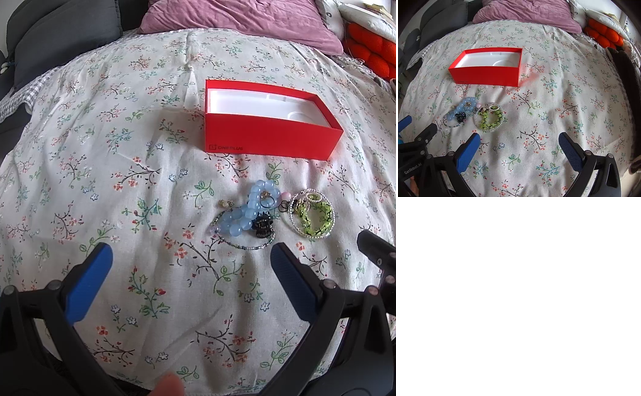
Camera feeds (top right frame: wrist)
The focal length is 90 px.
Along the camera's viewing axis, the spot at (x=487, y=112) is seven inches out.
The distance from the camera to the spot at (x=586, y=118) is seven inches.
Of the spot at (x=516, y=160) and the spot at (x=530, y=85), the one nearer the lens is the spot at (x=516, y=160).
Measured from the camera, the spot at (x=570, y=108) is eight inches away.
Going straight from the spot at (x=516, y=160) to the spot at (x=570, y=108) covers six inches.
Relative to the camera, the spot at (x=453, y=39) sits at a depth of thirteen inches.
